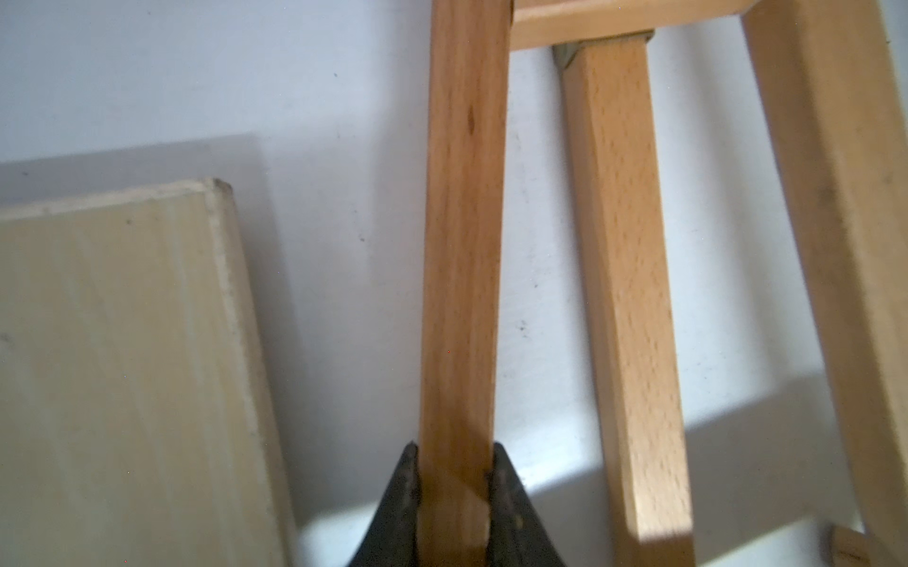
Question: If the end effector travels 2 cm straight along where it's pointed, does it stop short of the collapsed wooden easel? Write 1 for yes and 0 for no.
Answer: 1

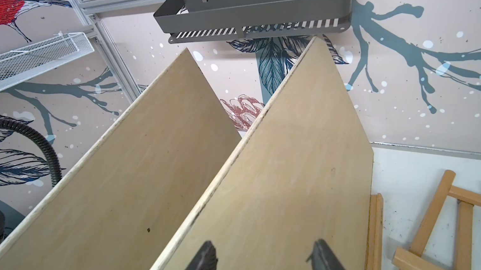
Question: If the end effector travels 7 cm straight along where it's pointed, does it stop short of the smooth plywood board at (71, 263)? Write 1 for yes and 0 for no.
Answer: 0

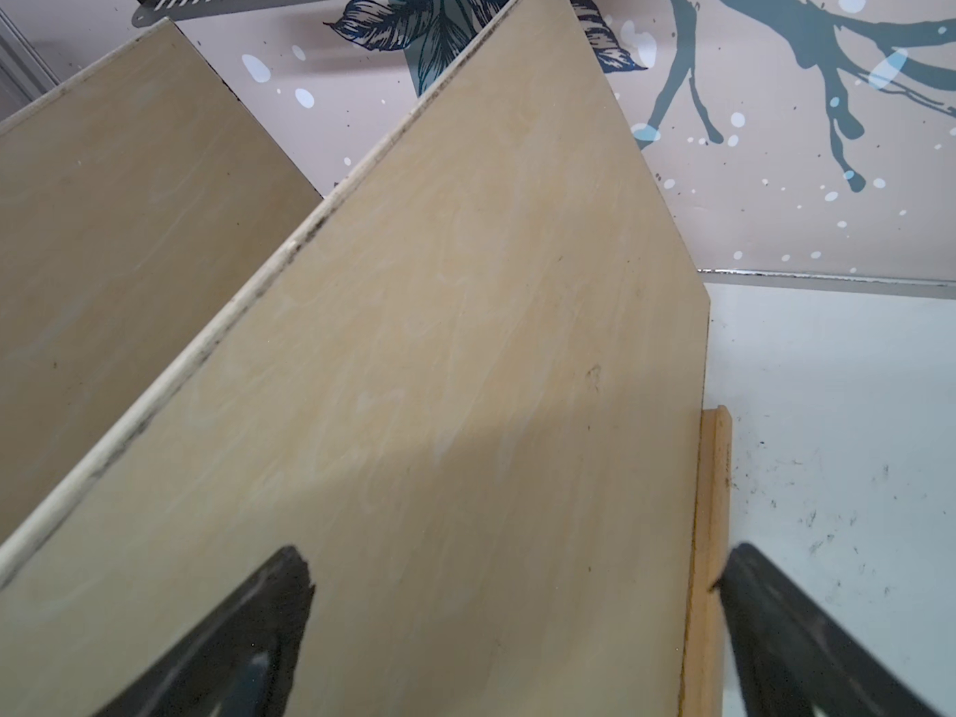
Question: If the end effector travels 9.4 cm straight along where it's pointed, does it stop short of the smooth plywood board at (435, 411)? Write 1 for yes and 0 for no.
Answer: 0

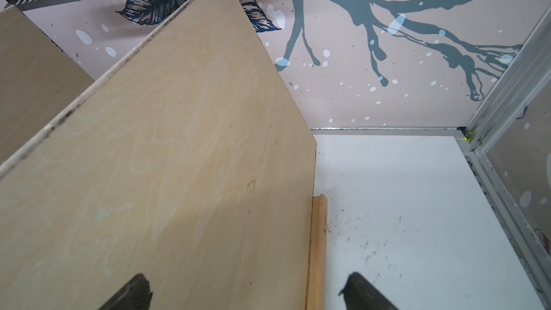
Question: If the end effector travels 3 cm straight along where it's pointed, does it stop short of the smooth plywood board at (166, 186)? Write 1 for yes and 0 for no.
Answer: 1

